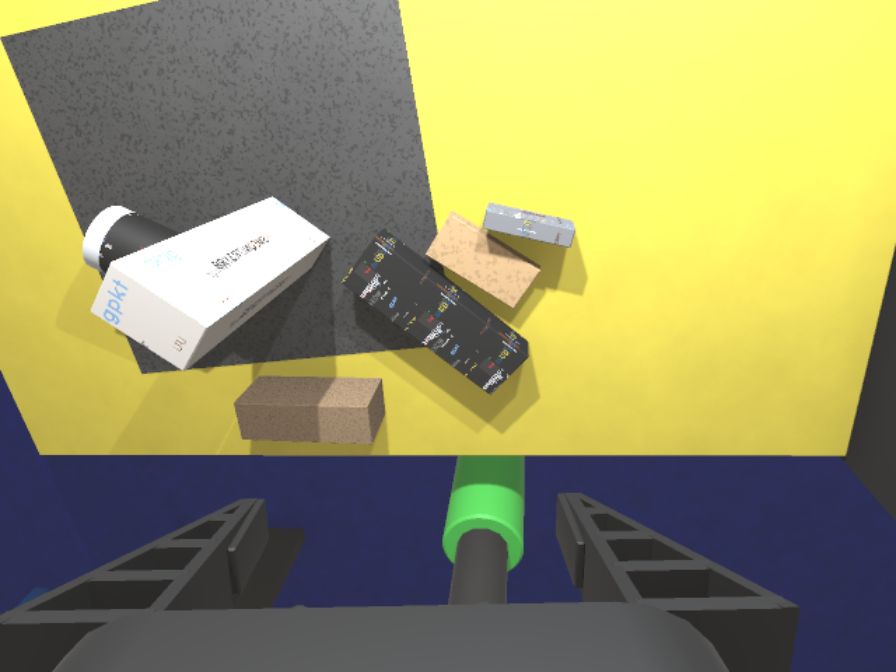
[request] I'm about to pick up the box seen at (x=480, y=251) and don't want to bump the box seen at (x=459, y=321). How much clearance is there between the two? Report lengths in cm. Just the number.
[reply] 0.9
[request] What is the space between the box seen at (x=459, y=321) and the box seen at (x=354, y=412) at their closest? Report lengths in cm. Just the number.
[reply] 7.4
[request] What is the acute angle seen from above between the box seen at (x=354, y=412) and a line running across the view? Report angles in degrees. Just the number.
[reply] 3
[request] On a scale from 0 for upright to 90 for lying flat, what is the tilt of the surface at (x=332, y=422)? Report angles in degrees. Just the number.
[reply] 90
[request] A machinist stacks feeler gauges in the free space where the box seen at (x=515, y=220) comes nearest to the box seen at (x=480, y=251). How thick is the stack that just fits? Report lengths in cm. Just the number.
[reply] 0.8
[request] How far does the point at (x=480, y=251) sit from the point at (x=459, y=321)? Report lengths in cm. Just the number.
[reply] 6.3
